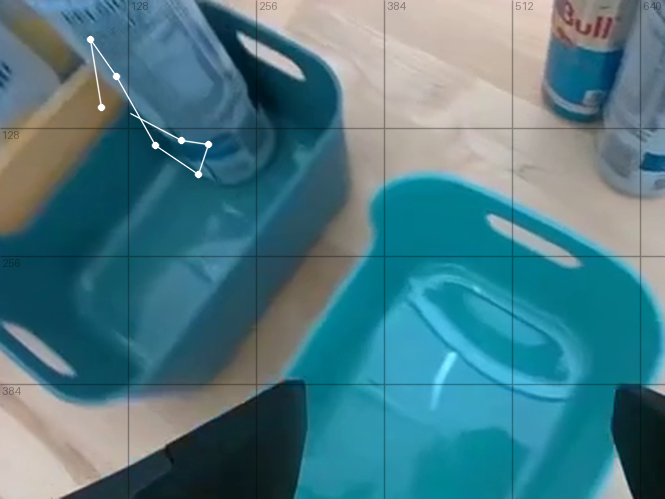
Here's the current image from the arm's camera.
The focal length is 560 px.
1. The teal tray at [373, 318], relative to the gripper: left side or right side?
Left.
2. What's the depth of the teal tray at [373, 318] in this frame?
12.2 inches.
